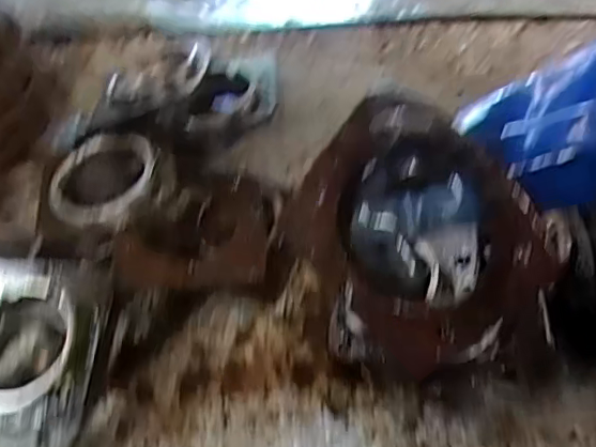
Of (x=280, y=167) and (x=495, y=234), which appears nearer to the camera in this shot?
(x=495, y=234)

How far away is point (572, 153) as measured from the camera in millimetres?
357

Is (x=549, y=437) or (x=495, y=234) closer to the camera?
(x=495, y=234)

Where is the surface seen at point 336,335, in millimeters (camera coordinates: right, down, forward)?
(38, 110, 603)

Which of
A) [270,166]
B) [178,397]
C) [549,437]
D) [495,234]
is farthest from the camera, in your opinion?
[270,166]

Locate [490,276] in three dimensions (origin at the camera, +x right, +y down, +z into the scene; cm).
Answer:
(11.6, 3.2, 37.1)

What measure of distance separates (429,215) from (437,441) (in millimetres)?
244

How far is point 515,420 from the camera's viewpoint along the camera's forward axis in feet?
1.792

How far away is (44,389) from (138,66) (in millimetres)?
387

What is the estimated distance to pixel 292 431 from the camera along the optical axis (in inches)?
22.09

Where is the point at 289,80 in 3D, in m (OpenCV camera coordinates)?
(-0.011, -0.189, 0.813)

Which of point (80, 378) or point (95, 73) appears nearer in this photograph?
point (80, 378)

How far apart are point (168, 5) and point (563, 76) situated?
675 millimetres

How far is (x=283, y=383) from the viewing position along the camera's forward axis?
0.599 meters

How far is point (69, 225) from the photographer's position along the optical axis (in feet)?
2.067

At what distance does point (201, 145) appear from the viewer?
708mm

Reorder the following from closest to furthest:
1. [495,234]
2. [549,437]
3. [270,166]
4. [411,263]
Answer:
[495,234], [411,263], [549,437], [270,166]

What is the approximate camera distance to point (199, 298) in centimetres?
61.5

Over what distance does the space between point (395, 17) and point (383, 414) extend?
22.50 inches

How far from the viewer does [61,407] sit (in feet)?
1.777

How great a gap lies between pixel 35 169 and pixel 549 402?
596mm

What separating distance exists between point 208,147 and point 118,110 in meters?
0.106

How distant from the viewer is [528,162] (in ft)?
1.195
